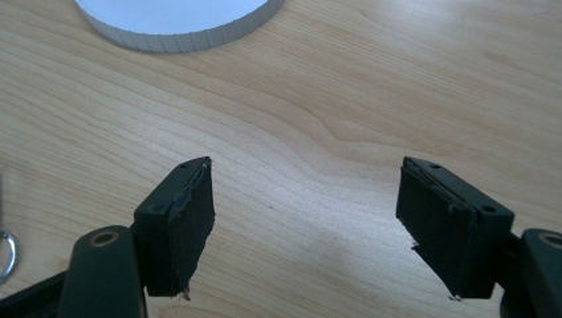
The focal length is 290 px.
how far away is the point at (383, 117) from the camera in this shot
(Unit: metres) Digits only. 0.178
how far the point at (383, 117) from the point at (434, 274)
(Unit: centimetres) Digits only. 9.1
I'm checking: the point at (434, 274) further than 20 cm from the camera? no
